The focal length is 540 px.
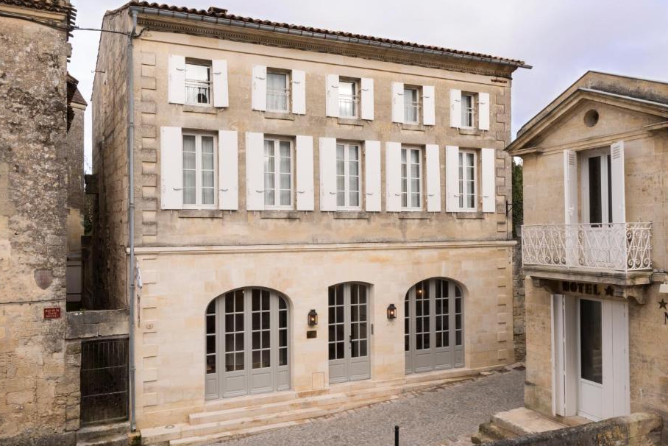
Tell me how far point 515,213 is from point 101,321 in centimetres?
1889

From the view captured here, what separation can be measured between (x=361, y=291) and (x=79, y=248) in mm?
11933

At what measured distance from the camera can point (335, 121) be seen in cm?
1234

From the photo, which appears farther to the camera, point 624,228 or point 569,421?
point 569,421

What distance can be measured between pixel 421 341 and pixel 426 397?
4.72 feet

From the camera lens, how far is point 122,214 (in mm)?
11221

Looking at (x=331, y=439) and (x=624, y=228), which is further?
(x=331, y=439)

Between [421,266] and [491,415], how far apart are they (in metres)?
3.87

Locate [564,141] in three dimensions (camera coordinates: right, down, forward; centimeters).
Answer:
(388, -137, 919)

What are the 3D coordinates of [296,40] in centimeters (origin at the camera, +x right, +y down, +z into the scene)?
(-84, -400, 1190)

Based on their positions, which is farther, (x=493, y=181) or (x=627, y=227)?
(x=493, y=181)

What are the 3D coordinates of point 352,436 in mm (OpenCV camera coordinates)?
(344, 4103, 10379)

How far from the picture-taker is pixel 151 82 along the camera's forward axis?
35.2 feet

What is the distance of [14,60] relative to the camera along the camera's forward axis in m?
9.46

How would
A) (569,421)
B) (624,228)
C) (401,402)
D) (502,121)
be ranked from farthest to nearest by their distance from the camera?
(502,121) > (401,402) > (569,421) > (624,228)

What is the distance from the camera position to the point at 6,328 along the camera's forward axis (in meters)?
9.29

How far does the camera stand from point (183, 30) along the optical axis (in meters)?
11.0

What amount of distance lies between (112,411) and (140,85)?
6.35 meters

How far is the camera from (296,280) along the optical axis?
38.8 ft

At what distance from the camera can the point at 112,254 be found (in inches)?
498

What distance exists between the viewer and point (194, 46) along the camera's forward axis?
1111 cm

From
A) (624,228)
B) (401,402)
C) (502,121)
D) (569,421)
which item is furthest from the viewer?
(502,121)

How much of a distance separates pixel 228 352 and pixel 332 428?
2.64 meters
